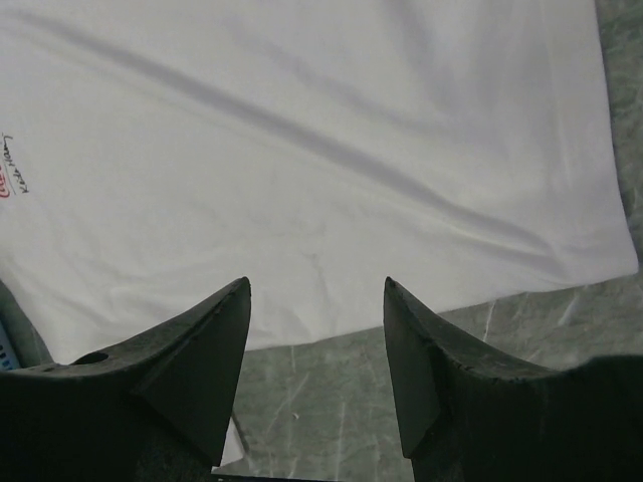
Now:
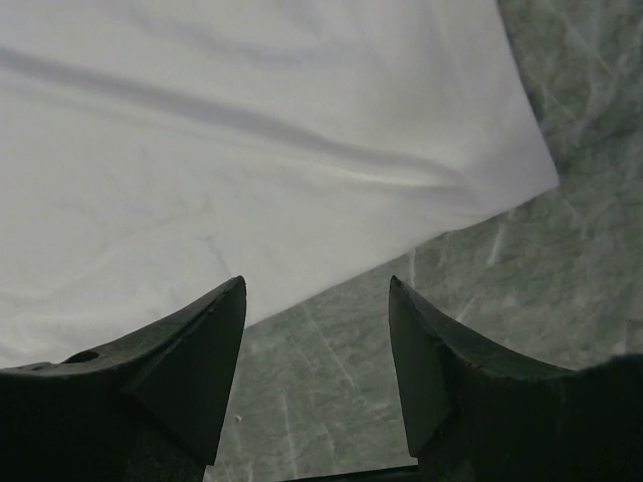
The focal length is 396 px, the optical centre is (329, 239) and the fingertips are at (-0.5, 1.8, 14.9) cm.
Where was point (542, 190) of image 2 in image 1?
[622, 273]
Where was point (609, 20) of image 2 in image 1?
out of view
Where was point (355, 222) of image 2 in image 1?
[449, 268]
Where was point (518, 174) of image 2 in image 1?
[602, 256]
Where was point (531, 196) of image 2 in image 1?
[612, 277]
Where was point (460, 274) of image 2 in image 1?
[531, 328]
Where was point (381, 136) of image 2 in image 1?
[489, 204]
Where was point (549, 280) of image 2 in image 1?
[609, 347]
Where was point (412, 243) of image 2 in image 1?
[496, 295]
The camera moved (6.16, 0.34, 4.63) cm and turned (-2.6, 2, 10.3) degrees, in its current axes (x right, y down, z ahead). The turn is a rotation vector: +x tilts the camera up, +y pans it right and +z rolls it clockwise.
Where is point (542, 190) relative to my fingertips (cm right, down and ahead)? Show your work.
Match in image 1: (622, 273)
Lens distortion: small
With the camera's turn undone = (622, 273) rotated by (2.6, -2, -10.3) degrees = (601, 204)
Disparity in x = 601 − 542 = 59 px
Pixels from centre = 601 − 329 = 272 px
Depth = (focal length × move right − pixels from centre × move ahead) ÷ disparity = (396 × 6.16 − 272 × 4.63) ÷ 59 = (2439.36 − 1259.36) ÷ 59 = 1180 ÷ 59 = 20.0 cm
Right of the camera = (x − centre x) × depth ÷ focal length = (542 − 329) × 20.0 ÷ 396 = 10.8 cm
Down from the camera = (y − centre y) × depth ÷ focal length = (190 − 239) × 20.0 ÷ 396 = -2.5 cm
Offset = (right, down, depth) − fingertips = (10.8, -2.5, 20.0) − (-0.5, 1.8, 14.9) = (11.3, -4.3, 5.1) cm
If I closed now, would that point be between the fingertips? no
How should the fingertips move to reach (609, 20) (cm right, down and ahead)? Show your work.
Match in image 1: out of view, so can't triangulate
Depth by eye ≈ 17.3 cm
Right of the camera ≈ 12.4 cm
Down from the camera ≈ -9.7 cm
Offset = (right, down, depth) − fingertips = (12.4, -9.7, 17.3) − (-0.5, 1.8, 14.9) = (12.9, -11.5, 2.4) cm
If I closed now, would that point be between the fingertips? no
